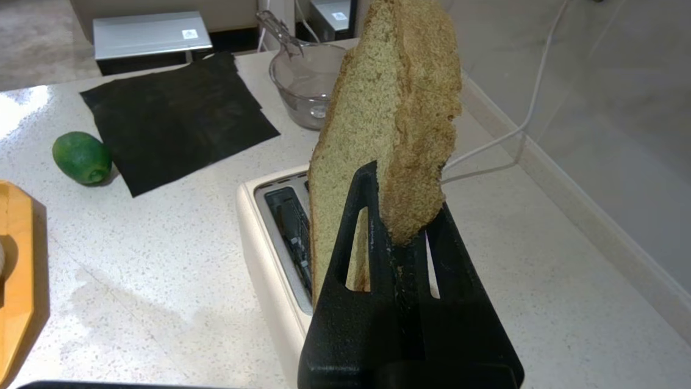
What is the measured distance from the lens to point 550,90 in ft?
1.992

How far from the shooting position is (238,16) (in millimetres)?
2014

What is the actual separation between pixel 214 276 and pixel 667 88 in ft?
1.950

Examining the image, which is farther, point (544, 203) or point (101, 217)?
point (544, 203)

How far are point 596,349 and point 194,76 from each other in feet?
2.572

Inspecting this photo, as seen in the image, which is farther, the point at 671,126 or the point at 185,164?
the point at 185,164

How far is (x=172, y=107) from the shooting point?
0.696 meters

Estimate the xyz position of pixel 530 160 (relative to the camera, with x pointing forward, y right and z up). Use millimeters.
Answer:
(668, 314, 57)

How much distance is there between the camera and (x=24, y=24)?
2048mm

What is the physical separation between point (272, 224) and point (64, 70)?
2.012 meters

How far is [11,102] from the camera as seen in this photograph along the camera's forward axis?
66.3cm

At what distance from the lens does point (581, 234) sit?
1.976 feet

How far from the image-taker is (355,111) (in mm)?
129

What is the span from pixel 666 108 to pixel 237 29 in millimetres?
2009

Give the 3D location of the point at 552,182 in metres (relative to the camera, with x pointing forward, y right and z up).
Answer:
(0.635, 0.336, 0.020)

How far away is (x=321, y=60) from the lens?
0.704 meters

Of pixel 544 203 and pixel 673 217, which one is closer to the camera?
pixel 673 217

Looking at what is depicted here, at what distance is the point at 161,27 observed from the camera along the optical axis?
182.1 cm

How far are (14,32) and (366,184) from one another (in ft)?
8.634

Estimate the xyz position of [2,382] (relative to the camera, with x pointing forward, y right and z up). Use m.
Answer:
(0.403, -0.345, -0.189)

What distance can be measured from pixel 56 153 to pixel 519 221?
0.671 metres
